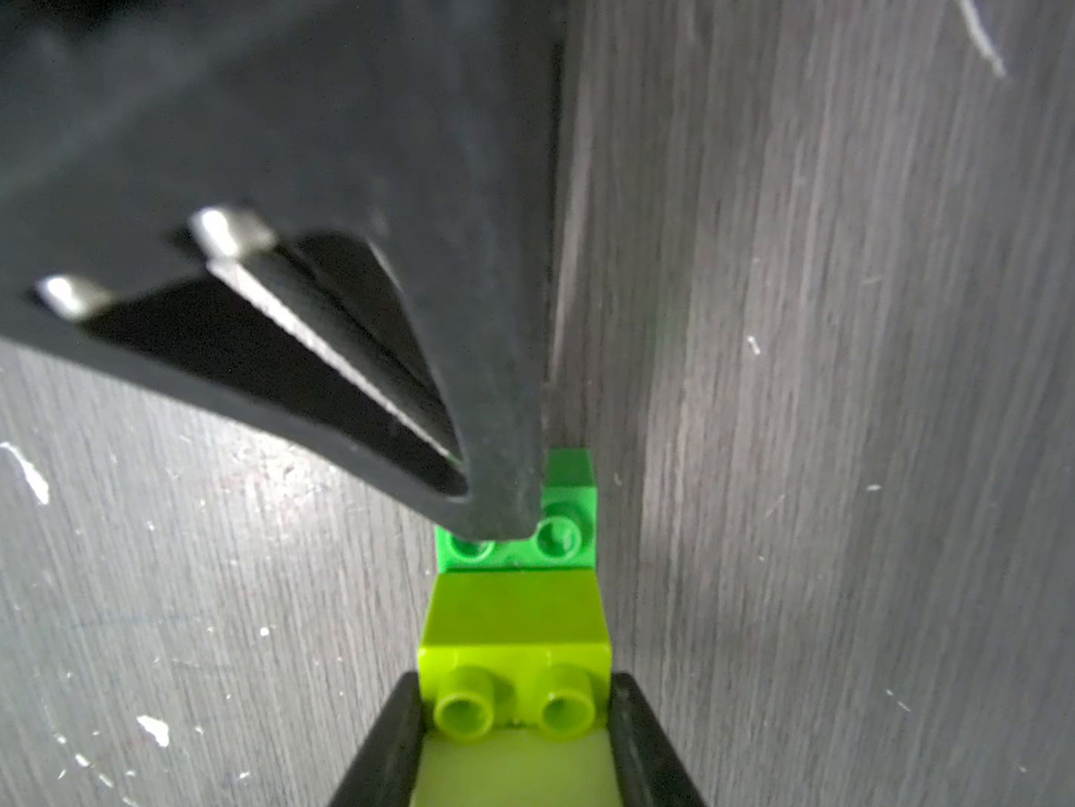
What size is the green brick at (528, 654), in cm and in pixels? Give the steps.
Physical size ≈ 3.2 cm
Edges: (418, 656), (610, 654)
Size in pixels = √((610 − 418)² + (656 − 654)²) = 192 px
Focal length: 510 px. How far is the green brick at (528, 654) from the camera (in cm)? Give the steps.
Depth = focal length × physical size ÷ size in pixels = 510 × 3.2 ÷ 192 = 8.5 cm
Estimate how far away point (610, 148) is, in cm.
9.4
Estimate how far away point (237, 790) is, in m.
0.148
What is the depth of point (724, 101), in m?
0.091
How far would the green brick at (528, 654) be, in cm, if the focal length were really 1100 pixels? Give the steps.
Depth = focal length × physical size ÷ size in pixels = 1100 × 3.2 ÷ 192 = 18.3 cm
